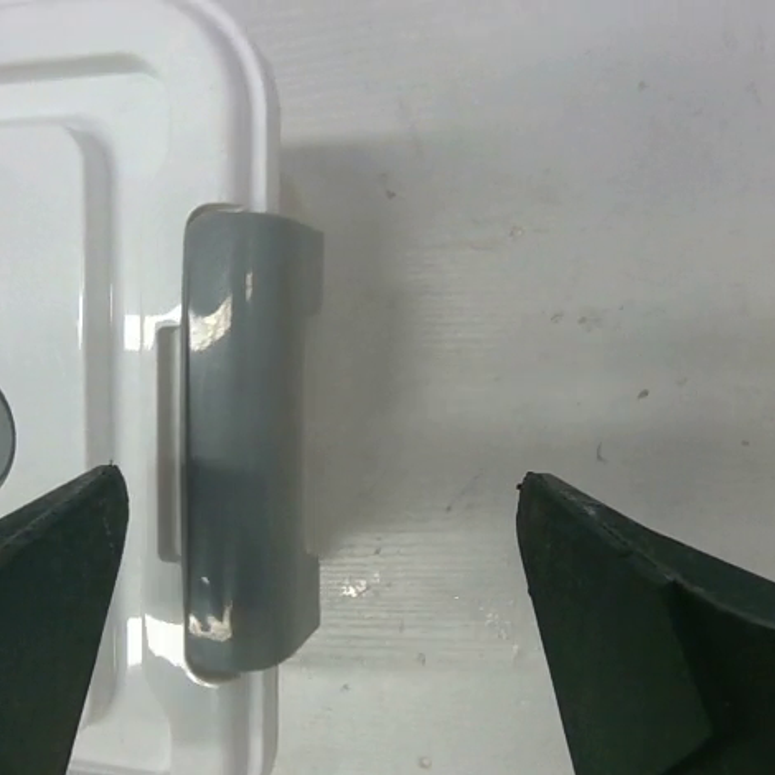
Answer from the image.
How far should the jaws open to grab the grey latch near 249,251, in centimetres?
2.6
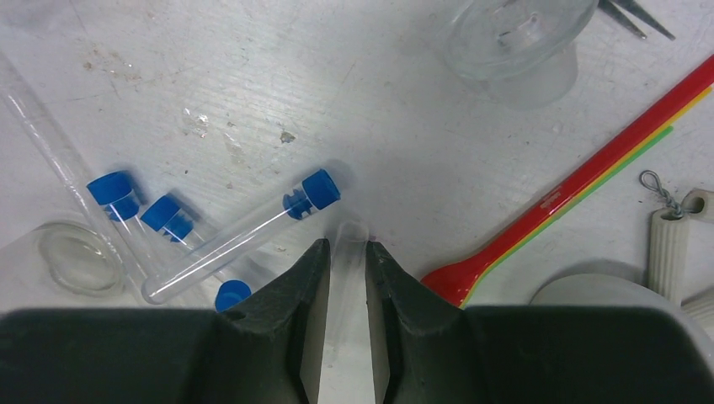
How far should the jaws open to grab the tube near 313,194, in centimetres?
1.3
